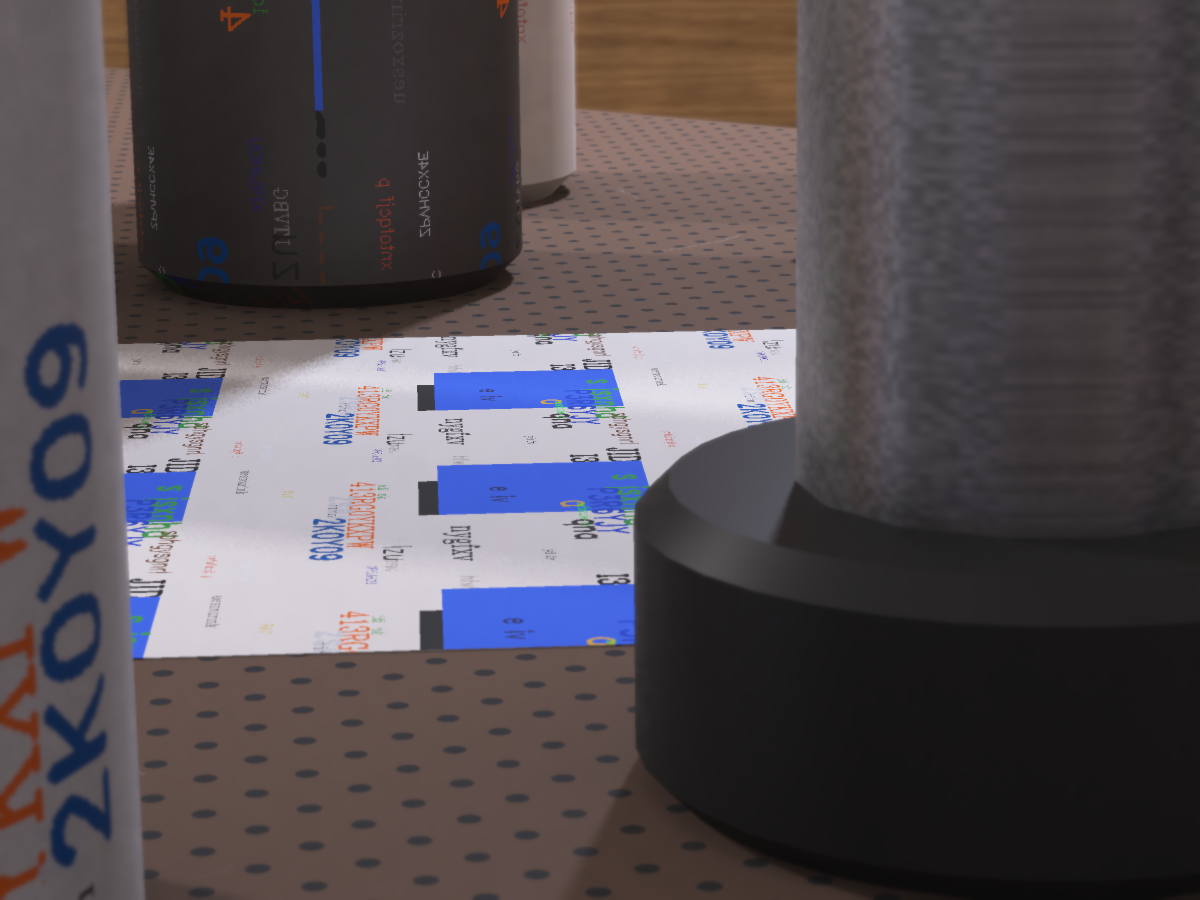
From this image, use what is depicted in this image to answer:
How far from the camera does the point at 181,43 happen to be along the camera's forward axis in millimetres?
624

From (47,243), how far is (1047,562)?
109 millimetres

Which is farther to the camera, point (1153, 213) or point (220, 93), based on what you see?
point (220, 93)

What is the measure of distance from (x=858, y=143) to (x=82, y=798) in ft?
0.353

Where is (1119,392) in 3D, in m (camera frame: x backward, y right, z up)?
(-0.314, 0.054, 0.006)

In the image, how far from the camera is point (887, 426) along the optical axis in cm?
32.2

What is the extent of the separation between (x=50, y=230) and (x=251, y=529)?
198 millimetres

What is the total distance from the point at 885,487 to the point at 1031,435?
1.8 cm

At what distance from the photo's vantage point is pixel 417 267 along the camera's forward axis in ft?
2.071

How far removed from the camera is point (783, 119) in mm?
3015

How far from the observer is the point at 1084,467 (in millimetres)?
316

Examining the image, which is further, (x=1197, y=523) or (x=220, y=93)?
(x=220, y=93)

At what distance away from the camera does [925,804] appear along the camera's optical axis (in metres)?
0.307

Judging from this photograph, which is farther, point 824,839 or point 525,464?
point 525,464

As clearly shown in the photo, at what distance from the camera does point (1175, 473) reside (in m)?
0.319

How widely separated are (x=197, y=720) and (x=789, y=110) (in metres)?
2.679

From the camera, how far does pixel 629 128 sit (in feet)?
2.992

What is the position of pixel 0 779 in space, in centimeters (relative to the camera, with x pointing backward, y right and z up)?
(-26.5, -5.3, -2.9)

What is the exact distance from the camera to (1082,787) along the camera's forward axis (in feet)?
0.997

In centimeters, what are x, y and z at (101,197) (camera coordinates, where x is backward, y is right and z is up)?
(-27.6, -4.6, 2.3)

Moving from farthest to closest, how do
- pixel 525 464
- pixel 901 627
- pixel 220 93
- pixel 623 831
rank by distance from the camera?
1. pixel 220 93
2. pixel 525 464
3. pixel 623 831
4. pixel 901 627

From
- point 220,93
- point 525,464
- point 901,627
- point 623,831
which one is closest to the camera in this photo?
point 901,627

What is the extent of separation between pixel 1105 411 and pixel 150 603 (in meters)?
0.159
